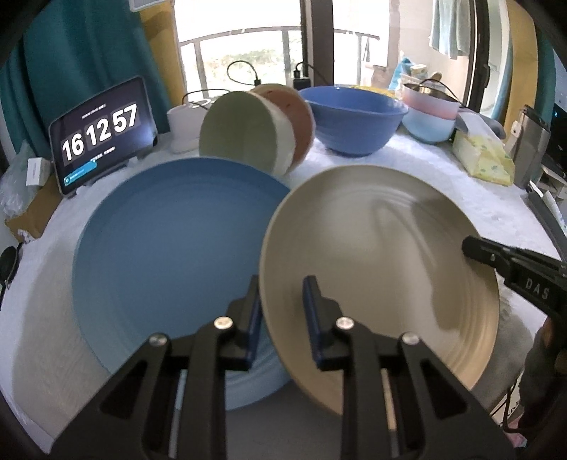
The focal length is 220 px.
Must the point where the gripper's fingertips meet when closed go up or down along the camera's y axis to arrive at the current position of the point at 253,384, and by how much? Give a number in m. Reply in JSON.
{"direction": "down", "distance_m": 0.048}

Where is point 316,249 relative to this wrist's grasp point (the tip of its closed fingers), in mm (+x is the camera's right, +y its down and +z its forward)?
(24, -21, 14)

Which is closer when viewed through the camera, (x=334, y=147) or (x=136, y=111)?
(x=334, y=147)

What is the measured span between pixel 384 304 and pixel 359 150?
0.218 metres

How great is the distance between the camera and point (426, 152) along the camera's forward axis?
12.06 inches

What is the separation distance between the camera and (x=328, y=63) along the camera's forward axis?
1.462ft

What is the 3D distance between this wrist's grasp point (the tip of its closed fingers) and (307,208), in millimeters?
56

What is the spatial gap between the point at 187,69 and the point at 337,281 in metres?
2.002

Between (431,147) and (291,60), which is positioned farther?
(291,60)

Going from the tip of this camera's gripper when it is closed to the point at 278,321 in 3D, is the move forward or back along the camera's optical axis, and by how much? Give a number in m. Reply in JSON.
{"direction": "back", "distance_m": 0.032}

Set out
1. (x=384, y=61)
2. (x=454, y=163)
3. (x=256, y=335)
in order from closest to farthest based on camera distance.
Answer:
(x=256, y=335) < (x=454, y=163) < (x=384, y=61)

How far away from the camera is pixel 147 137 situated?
1.108 ft

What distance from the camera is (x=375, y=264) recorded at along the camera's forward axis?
152 millimetres

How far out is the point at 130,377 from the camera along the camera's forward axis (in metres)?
0.047

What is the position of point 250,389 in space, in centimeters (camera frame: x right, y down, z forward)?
(-1.6, 8.4, 9.0)

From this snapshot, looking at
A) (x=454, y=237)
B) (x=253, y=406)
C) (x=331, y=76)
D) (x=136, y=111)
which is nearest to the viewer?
(x=253, y=406)

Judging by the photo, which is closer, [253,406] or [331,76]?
[253,406]

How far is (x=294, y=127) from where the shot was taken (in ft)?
0.746

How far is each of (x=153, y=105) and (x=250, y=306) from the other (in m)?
0.466

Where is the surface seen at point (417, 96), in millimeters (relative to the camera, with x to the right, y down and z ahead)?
(233, -229, 268)

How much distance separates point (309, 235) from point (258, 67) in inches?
78.49

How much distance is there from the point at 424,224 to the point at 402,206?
2.7cm

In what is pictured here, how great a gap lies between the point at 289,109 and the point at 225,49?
180.3 centimetres

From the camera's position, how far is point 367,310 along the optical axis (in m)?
0.131

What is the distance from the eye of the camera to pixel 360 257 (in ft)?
0.503

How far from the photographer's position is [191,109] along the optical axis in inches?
13.29

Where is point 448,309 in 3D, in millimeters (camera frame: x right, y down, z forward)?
(126, 61, 120)
